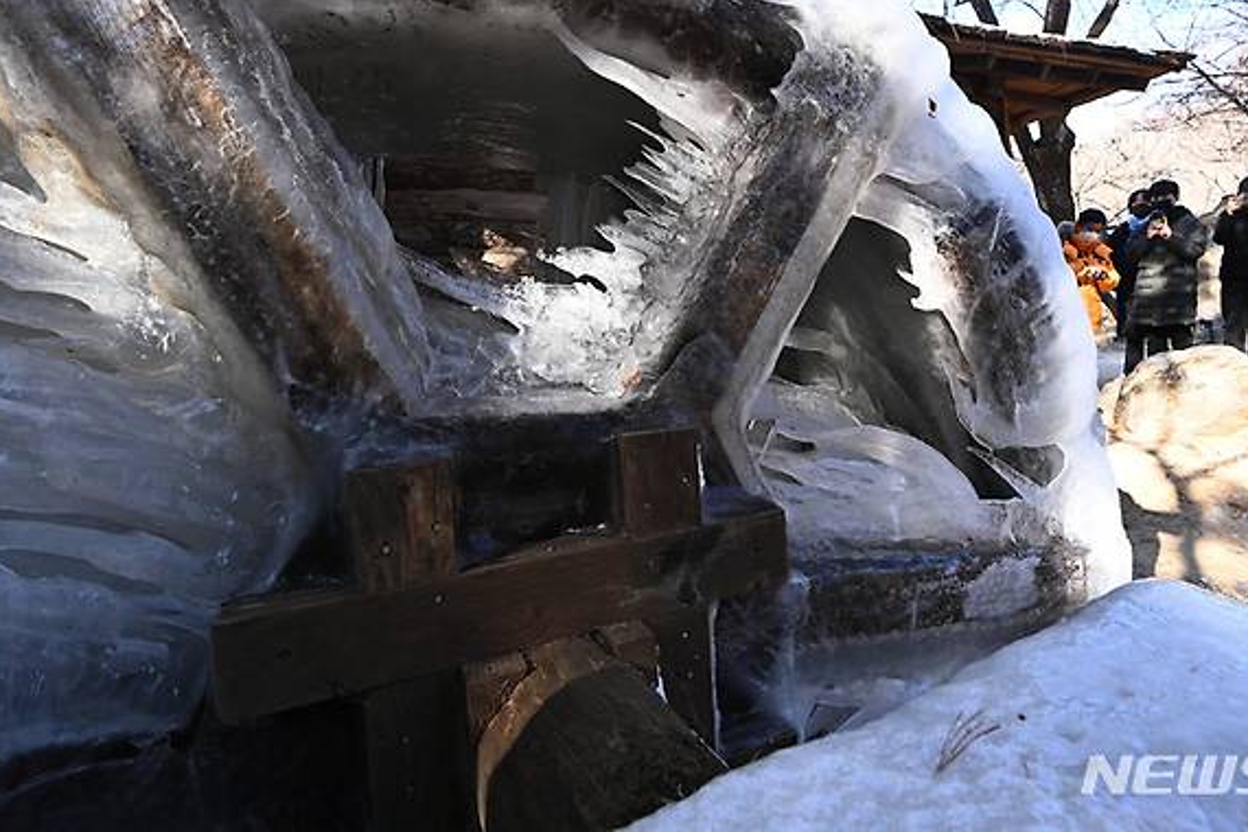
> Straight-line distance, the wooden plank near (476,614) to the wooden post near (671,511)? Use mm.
408 millimetres
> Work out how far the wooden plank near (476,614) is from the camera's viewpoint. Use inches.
72.0 inches
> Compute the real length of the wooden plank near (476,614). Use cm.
103.0 centimetres
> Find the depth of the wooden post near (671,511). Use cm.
196.8 centimetres
